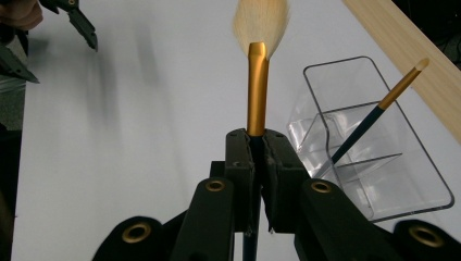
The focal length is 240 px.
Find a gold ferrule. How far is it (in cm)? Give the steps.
Pixel: (258, 62)
Edges: (256, 135), (258, 43)
Apparent span = √((258 - 256)² + (135 - 43)²) = 92 px
Real span ≈ 3.6 cm
Distance from the camera = focal length · real span / apparent span = 240 · 3.6 / 92 = 9.4 cm
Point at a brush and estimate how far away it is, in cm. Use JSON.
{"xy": [409, 78], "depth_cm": 17.0}
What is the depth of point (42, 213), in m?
0.265
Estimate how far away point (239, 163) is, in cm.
7.9
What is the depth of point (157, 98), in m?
0.323
